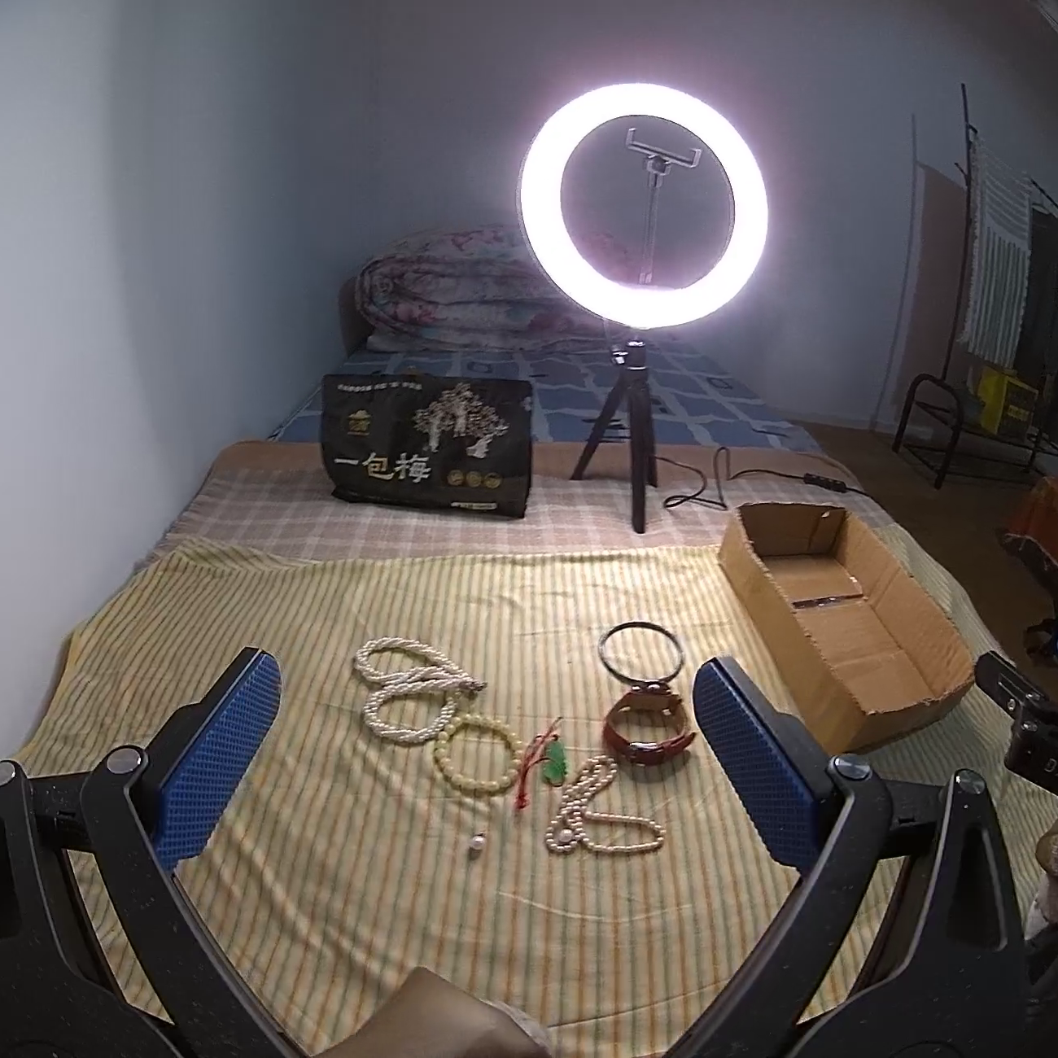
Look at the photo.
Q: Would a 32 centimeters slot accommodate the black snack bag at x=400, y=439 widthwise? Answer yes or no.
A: Yes
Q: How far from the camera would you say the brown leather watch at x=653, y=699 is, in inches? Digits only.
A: 12.7
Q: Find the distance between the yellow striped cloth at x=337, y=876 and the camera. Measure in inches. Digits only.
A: 8.9
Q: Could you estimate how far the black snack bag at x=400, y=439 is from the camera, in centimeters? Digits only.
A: 53.7
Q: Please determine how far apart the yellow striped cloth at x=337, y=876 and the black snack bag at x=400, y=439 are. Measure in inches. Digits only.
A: 16.8
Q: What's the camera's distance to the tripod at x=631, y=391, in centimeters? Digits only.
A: 51.4
